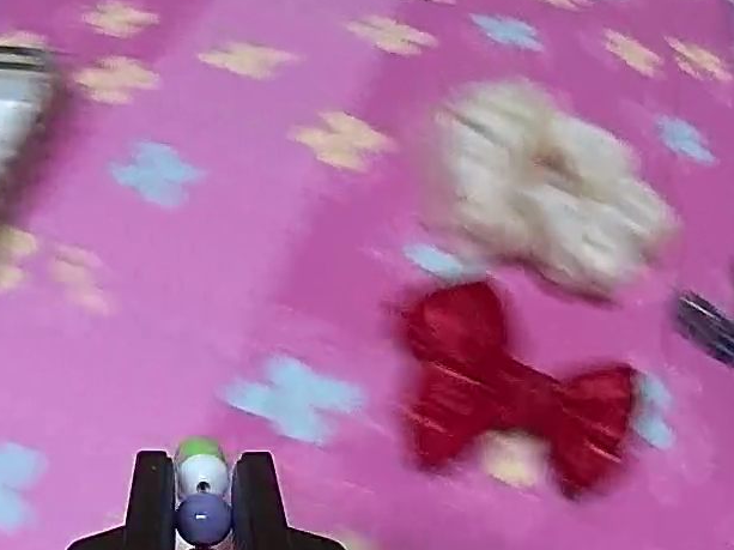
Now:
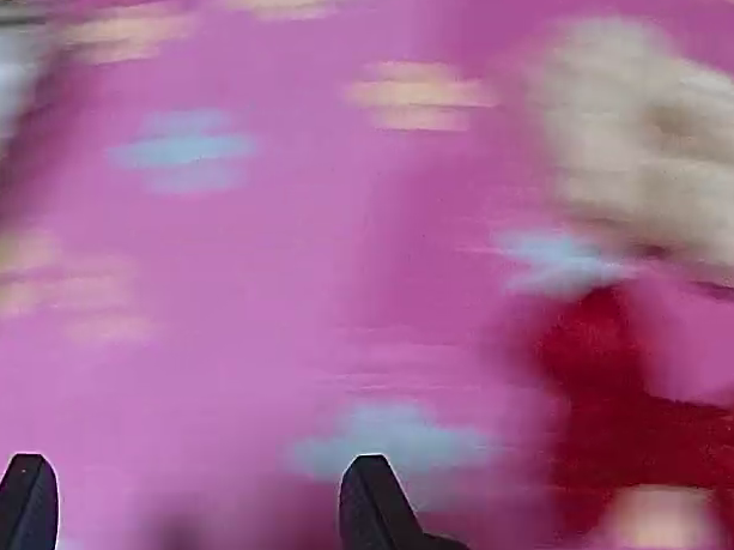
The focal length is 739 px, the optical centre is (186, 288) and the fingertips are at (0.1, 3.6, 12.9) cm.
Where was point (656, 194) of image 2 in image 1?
[526, 218]
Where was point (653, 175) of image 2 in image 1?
[523, 204]
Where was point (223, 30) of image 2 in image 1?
[193, 82]
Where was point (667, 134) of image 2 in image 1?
[550, 174]
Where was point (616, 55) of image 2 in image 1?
[510, 112]
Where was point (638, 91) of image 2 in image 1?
[526, 140]
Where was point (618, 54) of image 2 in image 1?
[512, 111]
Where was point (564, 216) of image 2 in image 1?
[454, 232]
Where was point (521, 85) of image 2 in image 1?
[430, 133]
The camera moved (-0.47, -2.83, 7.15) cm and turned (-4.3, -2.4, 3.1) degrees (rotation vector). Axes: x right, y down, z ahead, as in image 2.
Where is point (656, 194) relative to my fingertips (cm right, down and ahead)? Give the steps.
In image 1: (526, 218)
Lens distortion: too large to triangulate
Depth ≈ 20.8 cm
Right of the camera ≈ 15.6 cm
Down from the camera ≈ -3.1 cm
From the fingertips = (right, down, depth) - fingertips = (15.6, -3.1, 20.8) - (0.1, 3.6, 12.9) = (15.5, -6.7, 7.9) cm
If I closed now, would that point be between the fingertips? no
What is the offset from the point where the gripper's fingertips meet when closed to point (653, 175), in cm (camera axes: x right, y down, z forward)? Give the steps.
In image 1: (523, 204)
Lens distortion: too large to triangulate
Depth ≈ 20.7 cm
Right of the camera ≈ 15.4 cm
Down from the camera ≈ -3.7 cm
From the fingertips = (right, down, depth) - fingertips = (15.4, -3.7, 20.7) - (0.1, 3.6, 12.9) = (15.3, -7.3, 7.8) cm
If I closed now, would that point be between the fingertips? no
